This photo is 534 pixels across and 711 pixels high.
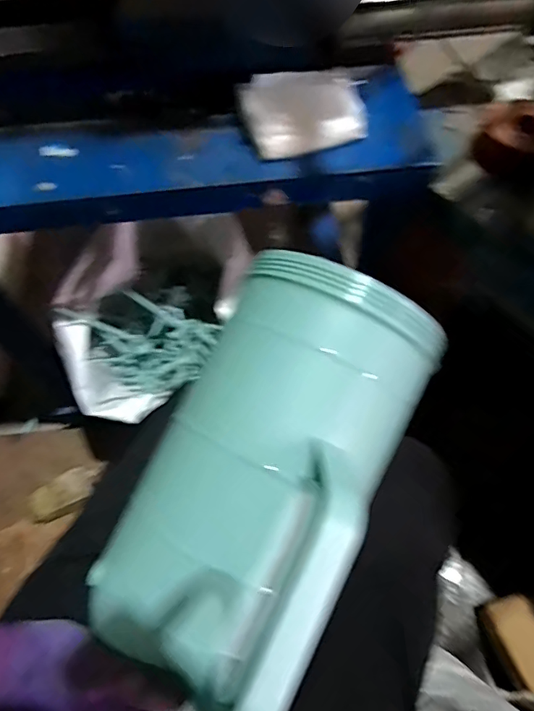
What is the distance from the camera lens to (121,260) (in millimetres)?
754

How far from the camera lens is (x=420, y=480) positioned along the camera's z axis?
0.40 meters

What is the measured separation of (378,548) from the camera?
39.0 cm

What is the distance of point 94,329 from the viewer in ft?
2.52

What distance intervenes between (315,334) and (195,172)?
0.986ft

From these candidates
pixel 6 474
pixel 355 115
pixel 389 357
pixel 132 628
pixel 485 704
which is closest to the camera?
pixel 132 628

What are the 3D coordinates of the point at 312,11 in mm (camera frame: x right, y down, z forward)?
(47, -361, 515)

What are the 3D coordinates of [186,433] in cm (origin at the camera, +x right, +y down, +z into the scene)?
(-5.6, 5.5, 34.3)

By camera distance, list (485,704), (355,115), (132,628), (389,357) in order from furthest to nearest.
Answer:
1. (485,704)
2. (355,115)
3. (389,357)
4. (132,628)

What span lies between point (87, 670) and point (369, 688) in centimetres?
20.6

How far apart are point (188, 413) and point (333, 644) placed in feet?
0.68

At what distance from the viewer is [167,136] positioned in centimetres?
57.2

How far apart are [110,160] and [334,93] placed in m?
0.26

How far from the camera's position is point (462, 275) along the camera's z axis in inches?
25.27

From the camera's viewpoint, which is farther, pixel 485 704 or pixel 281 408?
pixel 485 704

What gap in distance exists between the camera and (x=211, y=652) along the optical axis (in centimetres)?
28.0

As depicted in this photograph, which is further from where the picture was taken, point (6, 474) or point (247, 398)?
point (6, 474)

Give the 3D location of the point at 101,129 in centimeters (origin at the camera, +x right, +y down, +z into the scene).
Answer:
(-19.5, -26.7, 58.0)

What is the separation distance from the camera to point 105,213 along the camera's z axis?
1.812 feet

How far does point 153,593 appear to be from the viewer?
29.6 centimetres

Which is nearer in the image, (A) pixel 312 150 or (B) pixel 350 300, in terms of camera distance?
(B) pixel 350 300

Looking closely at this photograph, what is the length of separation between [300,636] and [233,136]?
512mm

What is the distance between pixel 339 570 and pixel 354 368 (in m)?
0.13
